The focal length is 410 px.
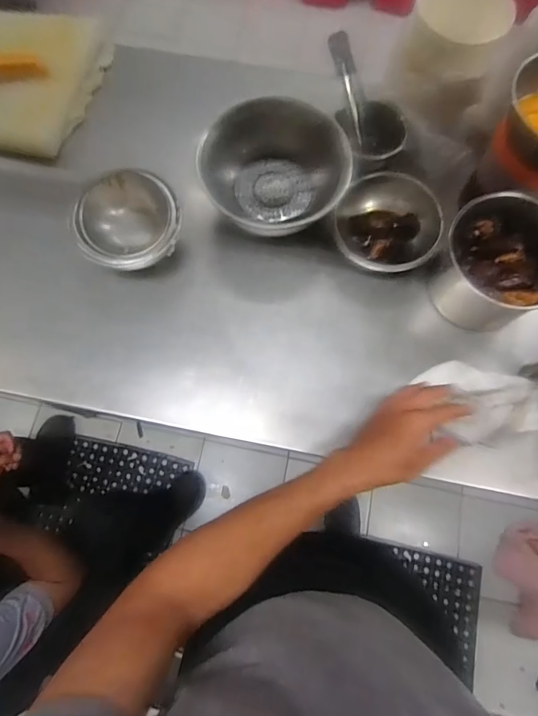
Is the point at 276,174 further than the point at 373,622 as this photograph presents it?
Yes

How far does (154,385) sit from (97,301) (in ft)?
0.590

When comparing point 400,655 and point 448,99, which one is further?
point 448,99

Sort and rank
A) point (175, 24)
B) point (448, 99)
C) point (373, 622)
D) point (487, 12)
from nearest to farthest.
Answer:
1. point (373, 622)
2. point (487, 12)
3. point (448, 99)
4. point (175, 24)

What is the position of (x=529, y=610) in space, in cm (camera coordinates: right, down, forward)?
(31.5, 30.5, 50.1)

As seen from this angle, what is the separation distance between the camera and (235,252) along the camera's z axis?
0.697m

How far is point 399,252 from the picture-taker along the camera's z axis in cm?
66.0

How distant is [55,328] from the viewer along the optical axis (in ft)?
2.249

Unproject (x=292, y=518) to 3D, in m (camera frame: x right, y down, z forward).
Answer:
(0.024, 0.167, 0.429)

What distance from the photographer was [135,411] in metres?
0.600

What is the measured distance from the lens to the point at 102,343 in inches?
26.15

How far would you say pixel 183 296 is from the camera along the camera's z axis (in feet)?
2.215

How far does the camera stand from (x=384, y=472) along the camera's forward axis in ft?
1.474

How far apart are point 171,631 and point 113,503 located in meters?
1.107

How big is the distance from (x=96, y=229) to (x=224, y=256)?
7.99 inches

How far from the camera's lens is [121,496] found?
1373 millimetres

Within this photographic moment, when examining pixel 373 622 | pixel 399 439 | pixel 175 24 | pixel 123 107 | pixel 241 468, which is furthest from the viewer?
pixel 175 24

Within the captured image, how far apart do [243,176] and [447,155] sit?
0.326m

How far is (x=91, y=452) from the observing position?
4.668 feet

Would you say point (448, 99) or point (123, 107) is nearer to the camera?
point (448, 99)

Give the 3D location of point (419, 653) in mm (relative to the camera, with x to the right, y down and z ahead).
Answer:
(125, 245, 344)

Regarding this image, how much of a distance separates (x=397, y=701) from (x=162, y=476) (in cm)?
121.8

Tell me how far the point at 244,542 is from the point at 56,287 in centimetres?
51.6
